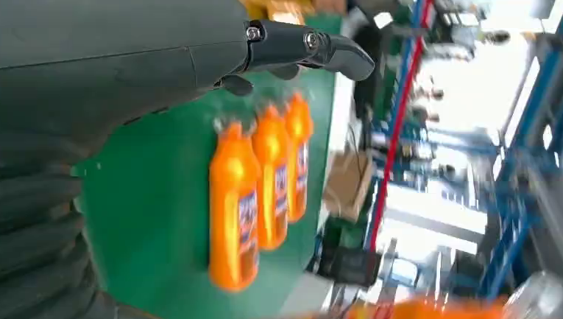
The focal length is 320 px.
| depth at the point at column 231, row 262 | 48.2 cm. |
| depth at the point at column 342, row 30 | 88.5 cm. |
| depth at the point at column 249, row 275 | 52.2 cm. |
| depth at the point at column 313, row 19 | 69.6 cm. |
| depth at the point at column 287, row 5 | 54.2 cm. |
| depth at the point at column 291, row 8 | 55.2 cm. |
